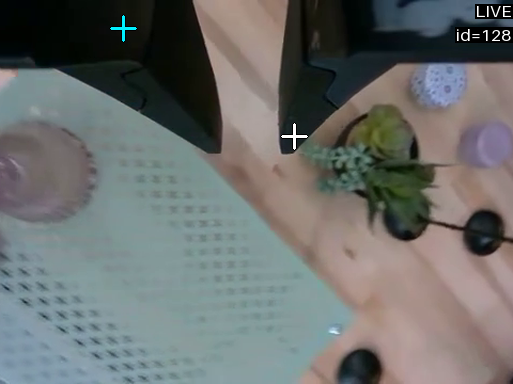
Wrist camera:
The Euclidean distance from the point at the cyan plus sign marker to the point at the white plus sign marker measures 48 millimetres.
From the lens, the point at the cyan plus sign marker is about 56 millimetres away.
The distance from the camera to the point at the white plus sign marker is 91 millimetres.
